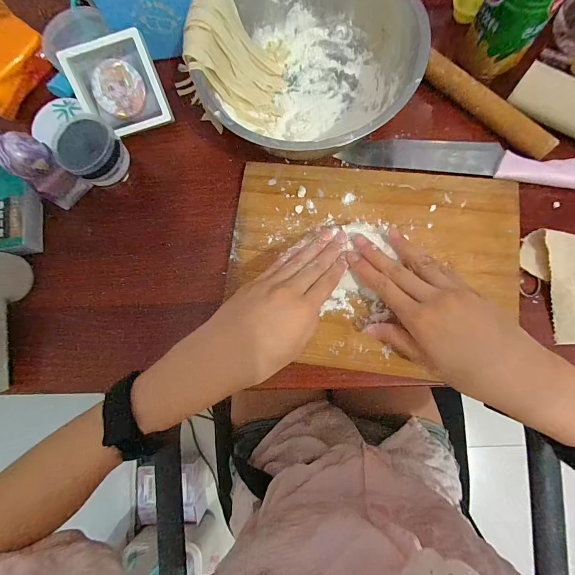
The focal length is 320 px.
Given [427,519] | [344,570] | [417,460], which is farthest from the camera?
[417,460]

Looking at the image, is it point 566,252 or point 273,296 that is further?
point 566,252

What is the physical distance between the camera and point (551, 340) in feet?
0.99

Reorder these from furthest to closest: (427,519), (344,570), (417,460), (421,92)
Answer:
1. (417,460)
2. (421,92)
3. (427,519)
4. (344,570)

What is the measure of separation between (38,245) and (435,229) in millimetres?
429

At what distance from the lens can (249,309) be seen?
24.6 cm

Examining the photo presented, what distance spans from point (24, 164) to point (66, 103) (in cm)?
11.9

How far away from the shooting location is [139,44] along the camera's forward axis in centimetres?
33.0

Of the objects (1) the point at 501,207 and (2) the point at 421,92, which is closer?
(1) the point at 501,207

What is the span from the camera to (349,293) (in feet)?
1.02

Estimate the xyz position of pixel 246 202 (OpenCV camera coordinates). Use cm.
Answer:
(-4.3, -9.1, 33.8)

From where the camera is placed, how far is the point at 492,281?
11.97 inches

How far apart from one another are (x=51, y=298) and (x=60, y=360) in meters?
0.07

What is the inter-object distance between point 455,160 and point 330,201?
138mm

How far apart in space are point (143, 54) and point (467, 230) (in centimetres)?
38.3

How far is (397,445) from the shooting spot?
43.7 cm

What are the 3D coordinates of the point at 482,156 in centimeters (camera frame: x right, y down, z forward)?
(20.5, -13.7, 33.1)

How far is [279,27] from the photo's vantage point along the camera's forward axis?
1.182 feet

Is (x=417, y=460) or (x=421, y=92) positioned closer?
(x=421, y=92)

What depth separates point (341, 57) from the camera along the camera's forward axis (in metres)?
0.37

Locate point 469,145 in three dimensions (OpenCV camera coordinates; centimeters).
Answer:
(19.3, -15.1, 33.5)

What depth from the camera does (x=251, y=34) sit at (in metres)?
0.36

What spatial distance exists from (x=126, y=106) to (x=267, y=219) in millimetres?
209
